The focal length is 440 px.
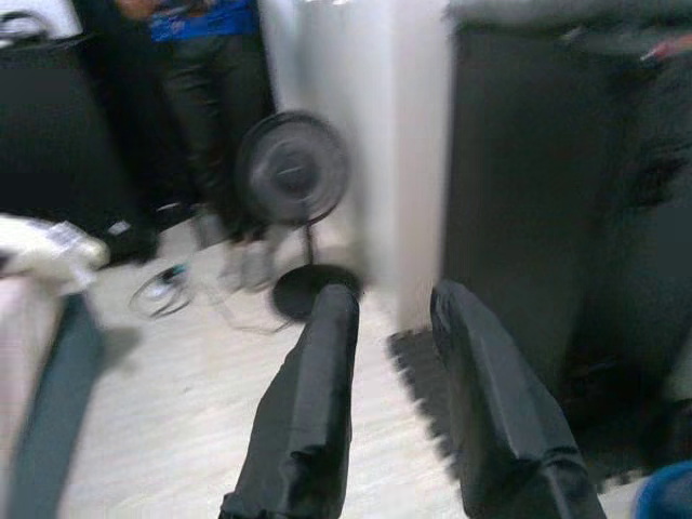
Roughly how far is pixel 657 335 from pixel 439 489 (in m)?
0.526

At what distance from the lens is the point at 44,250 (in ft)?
3.356

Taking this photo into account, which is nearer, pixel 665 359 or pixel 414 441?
pixel 665 359

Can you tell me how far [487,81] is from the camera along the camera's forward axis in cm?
84.2

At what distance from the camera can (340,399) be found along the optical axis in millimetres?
68

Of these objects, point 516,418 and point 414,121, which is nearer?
point 516,418

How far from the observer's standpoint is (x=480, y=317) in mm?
83

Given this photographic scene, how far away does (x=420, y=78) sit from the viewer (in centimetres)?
91.3

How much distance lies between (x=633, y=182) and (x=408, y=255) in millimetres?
629

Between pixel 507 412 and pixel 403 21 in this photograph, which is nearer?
pixel 507 412

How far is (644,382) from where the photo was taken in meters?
0.871

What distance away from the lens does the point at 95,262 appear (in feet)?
3.813

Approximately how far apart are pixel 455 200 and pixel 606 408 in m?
0.542

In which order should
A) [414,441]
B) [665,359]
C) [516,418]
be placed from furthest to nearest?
[414,441] → [665,359] → [516,418]

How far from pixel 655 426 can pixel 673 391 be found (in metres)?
0.090

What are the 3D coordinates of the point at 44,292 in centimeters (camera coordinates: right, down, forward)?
(-74.0, 8.5, 107.7)

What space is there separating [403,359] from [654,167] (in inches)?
31.93

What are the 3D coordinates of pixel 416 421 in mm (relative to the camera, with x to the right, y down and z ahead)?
(167, 396, 1070)

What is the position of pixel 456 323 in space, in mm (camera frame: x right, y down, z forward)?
(21, 13, 85)

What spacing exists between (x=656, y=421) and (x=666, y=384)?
0.308 feet

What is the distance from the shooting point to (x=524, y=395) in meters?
0.068

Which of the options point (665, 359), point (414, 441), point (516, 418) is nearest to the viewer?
point (516, 418)

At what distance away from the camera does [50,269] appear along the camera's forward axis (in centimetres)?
105.1
